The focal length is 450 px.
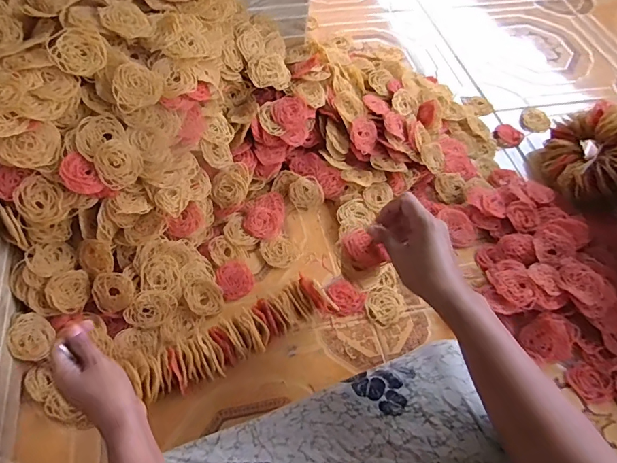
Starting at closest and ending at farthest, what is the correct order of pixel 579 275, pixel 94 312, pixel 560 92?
pixel 94 312
pixel 579 275
pixel 560 92

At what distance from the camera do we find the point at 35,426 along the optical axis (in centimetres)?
55.3

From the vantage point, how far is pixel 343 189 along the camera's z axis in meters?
0.80

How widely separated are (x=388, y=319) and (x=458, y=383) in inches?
6.81

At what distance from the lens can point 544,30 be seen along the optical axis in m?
1.19

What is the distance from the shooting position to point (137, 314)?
2.073 feet

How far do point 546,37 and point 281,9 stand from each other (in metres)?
0.77

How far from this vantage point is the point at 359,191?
2.632 feet

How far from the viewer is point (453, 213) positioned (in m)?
0.79

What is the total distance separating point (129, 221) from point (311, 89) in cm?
39.7

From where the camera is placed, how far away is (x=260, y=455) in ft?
1.65

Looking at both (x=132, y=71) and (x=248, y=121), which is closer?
(x=132, y=71)

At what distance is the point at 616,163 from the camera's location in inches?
30.13

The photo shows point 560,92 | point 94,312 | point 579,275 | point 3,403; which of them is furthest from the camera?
point 560,92

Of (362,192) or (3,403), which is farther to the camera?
(362,192)

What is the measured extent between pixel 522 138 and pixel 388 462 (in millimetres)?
726

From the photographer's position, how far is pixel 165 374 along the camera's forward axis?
1.840 feet

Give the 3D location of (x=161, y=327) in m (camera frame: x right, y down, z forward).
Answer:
(-0.216, 0.140, 0.643)

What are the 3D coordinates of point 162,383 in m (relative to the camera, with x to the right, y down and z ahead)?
(-0.187, 0.193, 0.558)

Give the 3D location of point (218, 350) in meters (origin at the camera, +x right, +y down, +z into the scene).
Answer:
(-0.118, 0.156, 0.580)

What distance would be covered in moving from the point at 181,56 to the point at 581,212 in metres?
0.71

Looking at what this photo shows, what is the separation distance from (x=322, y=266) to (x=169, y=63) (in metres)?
0.38

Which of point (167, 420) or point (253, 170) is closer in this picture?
point (167, 420)
